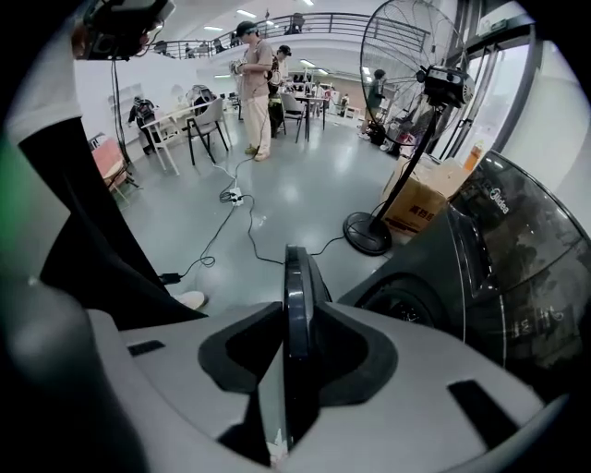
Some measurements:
What is the distance between the camera and the spot at (317, 179)? Use centimeters. Return JSON. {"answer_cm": 147}
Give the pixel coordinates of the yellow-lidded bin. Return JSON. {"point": null}
Given the spot at (334, 147) and the spot at (327, 219), return the one farther from the camera. Return JSON. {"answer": "spot at (334, 147)"}
